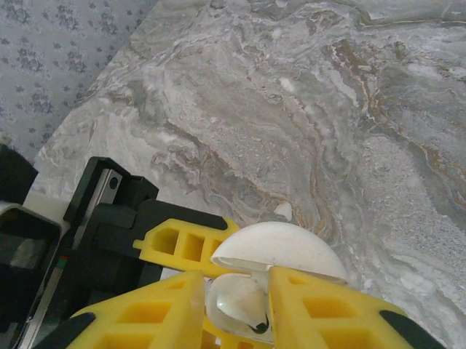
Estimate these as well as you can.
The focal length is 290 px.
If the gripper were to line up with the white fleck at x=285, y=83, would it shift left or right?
Right.
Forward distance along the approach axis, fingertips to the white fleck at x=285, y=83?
About 33.5 centimeters.
